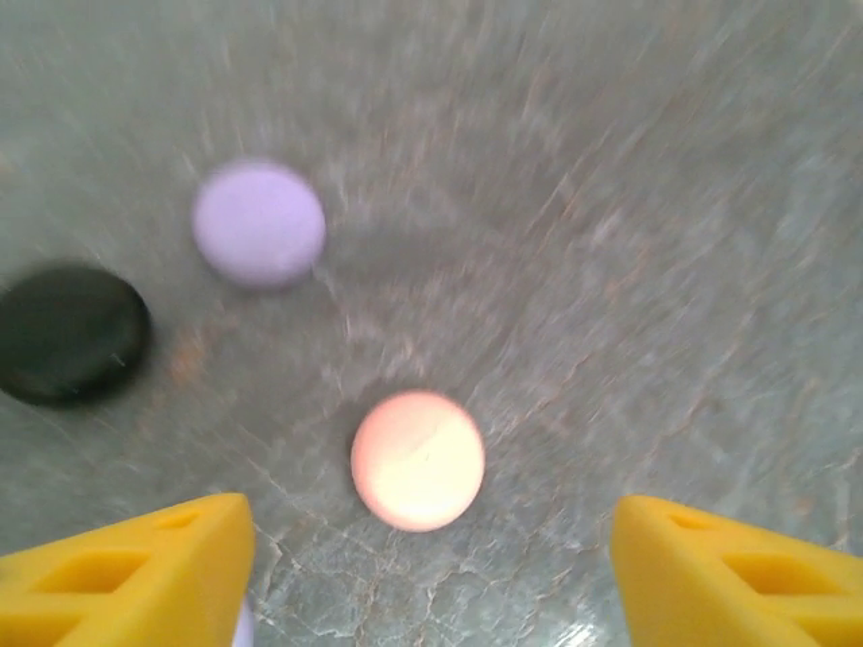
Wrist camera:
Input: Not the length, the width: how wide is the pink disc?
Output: About 4.8 centimetres.
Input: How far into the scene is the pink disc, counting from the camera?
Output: 18.8 centimetres from the camera.
